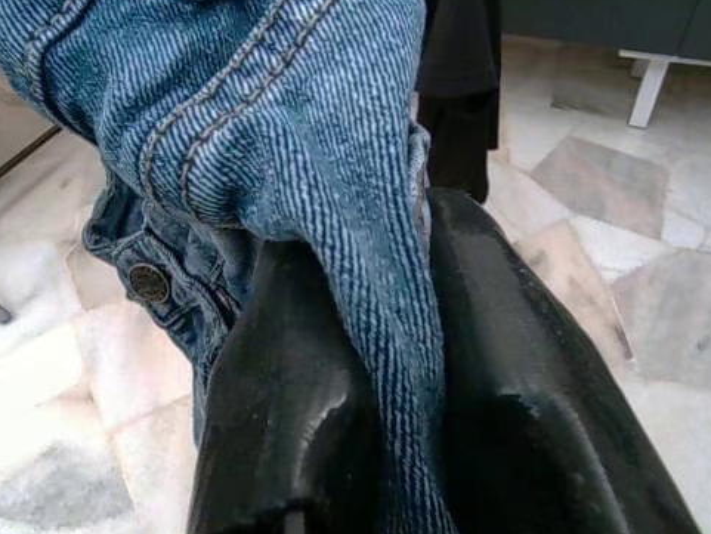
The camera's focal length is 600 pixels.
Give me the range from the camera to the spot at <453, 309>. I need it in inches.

It's 2.5 in away.

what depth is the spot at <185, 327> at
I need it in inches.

It's 6.2 in away.

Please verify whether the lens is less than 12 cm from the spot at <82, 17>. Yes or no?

Yes.

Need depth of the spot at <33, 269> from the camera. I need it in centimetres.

Maybe 110.2 cm.

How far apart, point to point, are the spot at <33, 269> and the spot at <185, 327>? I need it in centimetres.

Estimated: 110.7 cm.

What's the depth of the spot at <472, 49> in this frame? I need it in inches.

27.0 in or so.

